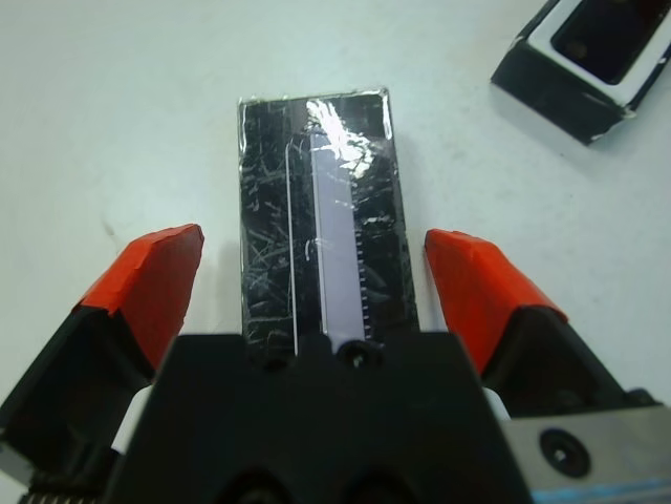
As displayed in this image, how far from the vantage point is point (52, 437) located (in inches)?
2.20

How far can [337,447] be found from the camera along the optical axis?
1.72 inches

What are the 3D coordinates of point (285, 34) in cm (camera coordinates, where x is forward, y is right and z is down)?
(14.2, -1.3, -10.4)

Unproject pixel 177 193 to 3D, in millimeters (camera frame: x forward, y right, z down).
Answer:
(133, -58, -30)

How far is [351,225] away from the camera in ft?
0.33

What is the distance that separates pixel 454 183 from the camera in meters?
0.13

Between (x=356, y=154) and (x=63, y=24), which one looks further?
(x=63, y=24)

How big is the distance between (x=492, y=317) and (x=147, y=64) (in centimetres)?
17.4

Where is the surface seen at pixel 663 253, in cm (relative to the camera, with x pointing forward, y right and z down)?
(11.7, 13.4, -0.4)

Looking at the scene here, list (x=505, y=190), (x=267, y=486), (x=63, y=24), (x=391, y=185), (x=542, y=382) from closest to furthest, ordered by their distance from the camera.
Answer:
(x=267, y=486) < (x=542, y=382) < (x=391, y=185) < (x=505, y=190) < (x=63, y=24)

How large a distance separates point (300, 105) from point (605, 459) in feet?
0.38

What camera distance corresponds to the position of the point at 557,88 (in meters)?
0.12

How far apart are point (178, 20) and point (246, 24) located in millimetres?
33

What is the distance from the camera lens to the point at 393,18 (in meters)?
0.14

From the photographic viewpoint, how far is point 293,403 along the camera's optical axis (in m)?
0.05

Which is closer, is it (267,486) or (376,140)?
(267,486)

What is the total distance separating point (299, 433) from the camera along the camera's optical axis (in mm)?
45

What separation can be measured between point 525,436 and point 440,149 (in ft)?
0.37

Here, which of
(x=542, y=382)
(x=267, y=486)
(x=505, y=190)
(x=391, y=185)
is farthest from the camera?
(x=505, y=190)

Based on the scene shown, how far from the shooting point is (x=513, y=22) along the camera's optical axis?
0.447 feet

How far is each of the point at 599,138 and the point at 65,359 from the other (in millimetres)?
184

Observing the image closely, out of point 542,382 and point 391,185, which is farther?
point 391,185

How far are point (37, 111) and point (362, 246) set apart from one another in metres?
0.17
